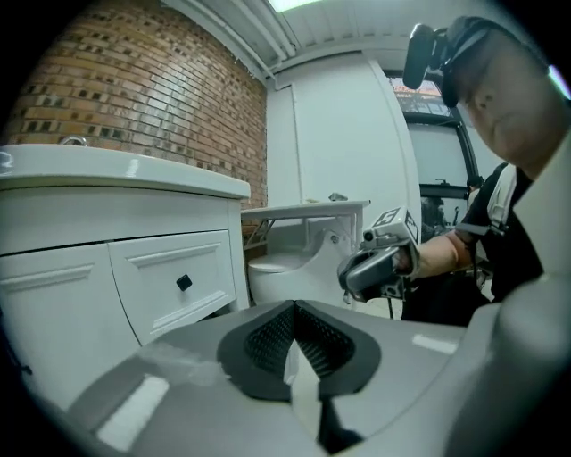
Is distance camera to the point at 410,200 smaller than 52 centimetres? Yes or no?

no

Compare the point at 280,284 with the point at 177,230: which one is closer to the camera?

point at 177,230

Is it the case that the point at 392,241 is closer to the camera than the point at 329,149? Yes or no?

yes

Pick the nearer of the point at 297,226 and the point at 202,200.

point at 202,200

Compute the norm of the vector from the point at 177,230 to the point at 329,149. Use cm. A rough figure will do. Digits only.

133

